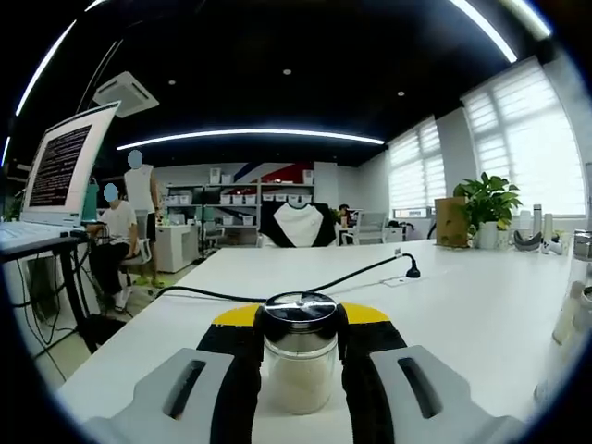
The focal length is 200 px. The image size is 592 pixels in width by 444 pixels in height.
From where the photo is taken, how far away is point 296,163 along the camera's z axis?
4970mm

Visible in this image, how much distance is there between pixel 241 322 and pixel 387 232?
3.118m

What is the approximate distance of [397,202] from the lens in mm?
3687

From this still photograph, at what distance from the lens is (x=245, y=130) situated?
10.549ft

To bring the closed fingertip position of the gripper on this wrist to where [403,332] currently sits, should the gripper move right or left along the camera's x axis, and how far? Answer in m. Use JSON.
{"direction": "right", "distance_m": 0.125}

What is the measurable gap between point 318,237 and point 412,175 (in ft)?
9.794

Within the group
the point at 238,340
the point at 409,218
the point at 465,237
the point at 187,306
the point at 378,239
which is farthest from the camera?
the point at 409,218

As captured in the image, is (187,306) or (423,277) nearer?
(187,306)

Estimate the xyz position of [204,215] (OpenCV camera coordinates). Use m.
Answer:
(-1.871, -0.096, 3.393)

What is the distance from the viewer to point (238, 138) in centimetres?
397.2

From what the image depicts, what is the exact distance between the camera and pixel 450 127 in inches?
79.74

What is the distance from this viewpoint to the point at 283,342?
0.088 m

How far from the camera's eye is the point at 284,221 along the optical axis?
1.119 metres

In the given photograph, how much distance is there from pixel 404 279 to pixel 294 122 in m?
3.501

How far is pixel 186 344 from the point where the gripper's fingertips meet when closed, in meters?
0.154

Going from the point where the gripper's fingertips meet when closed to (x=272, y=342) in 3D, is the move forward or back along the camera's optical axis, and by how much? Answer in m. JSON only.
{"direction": "back", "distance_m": 0.032}

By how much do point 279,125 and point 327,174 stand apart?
2.134 metres

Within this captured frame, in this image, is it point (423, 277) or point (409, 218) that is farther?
point (409, 218)

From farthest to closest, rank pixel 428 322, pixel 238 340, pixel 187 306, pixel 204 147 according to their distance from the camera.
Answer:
pixel 204 147 → pixel 187 306 → pixel 428 322 → pixel 238 340

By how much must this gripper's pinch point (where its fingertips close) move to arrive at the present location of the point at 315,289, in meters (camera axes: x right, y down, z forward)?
(0.026, 0.072, 0.201)

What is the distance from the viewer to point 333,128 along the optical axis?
3.470 meters

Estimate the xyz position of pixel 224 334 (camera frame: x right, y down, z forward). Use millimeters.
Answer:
(-35, 51, 70)

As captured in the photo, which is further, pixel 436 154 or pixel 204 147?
pixel 204 147

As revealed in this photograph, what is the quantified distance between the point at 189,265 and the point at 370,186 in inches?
176.30

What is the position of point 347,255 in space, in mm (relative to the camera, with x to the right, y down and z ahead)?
(169, 135, 717)

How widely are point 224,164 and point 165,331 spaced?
5.200 meters

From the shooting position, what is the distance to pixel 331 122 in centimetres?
326.2
